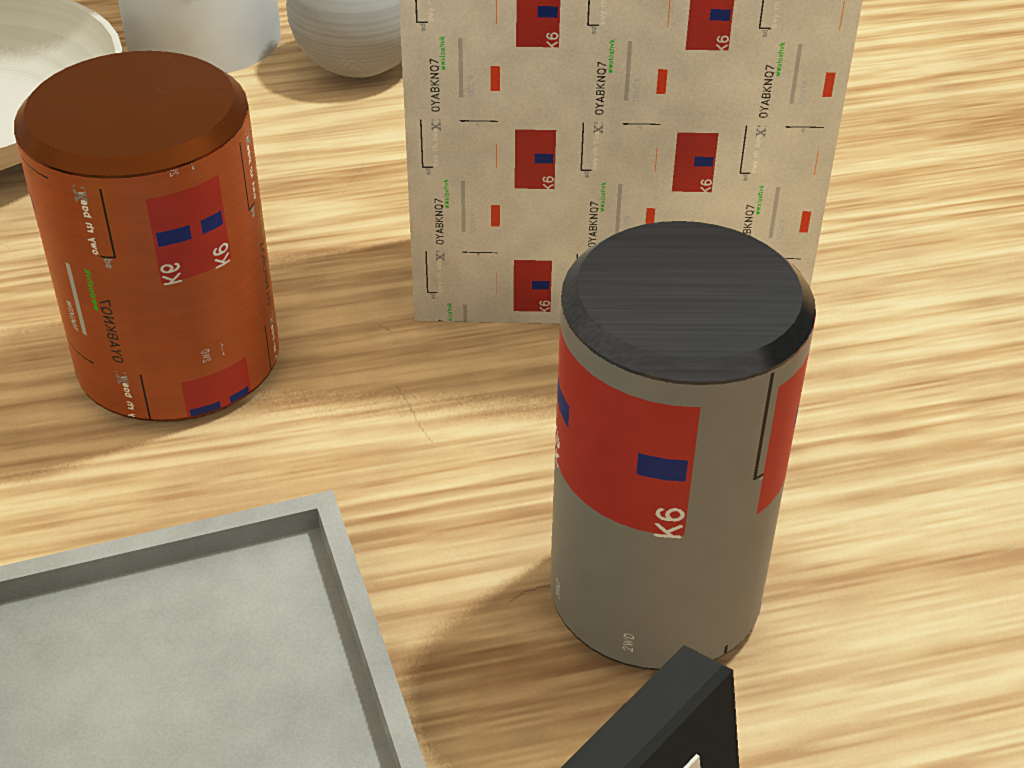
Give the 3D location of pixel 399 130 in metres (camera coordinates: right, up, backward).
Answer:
(-0.051, 0.115, -0.657)

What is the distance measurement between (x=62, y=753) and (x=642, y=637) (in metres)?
0.167

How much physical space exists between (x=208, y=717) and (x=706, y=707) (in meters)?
0.259

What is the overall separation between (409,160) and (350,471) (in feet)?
0.363

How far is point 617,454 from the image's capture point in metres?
0.375

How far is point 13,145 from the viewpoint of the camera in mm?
588

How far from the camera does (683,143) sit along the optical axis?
1.634 feet

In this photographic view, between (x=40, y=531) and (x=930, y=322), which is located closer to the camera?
(x=40, y=531)

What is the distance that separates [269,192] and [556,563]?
26.0 centimetres

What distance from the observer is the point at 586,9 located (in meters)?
0.465

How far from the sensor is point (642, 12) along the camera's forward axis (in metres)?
0.466

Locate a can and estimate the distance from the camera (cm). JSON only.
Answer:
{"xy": [152, 231], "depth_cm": 45.3}

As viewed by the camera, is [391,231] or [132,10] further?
[132,10]

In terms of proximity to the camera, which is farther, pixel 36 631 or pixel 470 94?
pixel 470 94

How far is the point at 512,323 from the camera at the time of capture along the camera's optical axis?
21.79 inches

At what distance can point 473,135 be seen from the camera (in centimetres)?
49.8

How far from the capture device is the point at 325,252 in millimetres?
587

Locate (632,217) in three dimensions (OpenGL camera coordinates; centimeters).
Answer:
(4.3, 6.0, -51.9)
